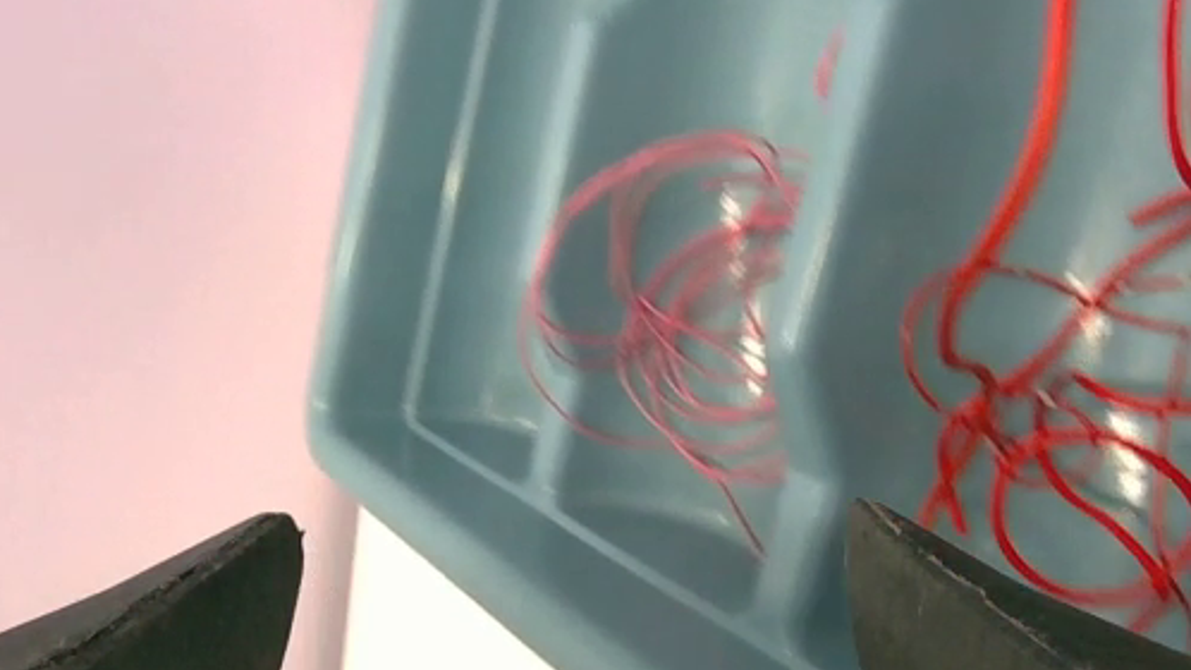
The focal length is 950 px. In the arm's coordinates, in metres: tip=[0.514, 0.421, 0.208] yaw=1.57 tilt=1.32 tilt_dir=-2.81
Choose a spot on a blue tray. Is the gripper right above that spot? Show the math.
Blue tray: at (541, 13)
Spot straight below the gripper: (1055, 582)
Gap right in the picture ≈ -0.174 m
Gap up in the picture ≈ 0.263 m
Picture right, in the arm's axes = (cos(yaw), sin(yaw)) = (cos(1.57), sin(1.57)) = (0.001, 1.000)
Picture up, in the arm's axes = (-sin(yaw), cos(yaw)) = (-1.000, 0.001)
Move = gap right × picture right + gap up × picture up = -0.174 × (0.001, 1.000) + 0.263 × (-1.000, 0.001) = (-0.263, -0.174) m
New position = tip + move = (0.514, 0.421) + (-0.263, -0.174) = (0.251, 0.247) m
Distance to move = √((-0.263)² + (-0.174)²) = 0.315 m
Lined up (within 0.02 m)? 0.315 ≥ 0.02, so no
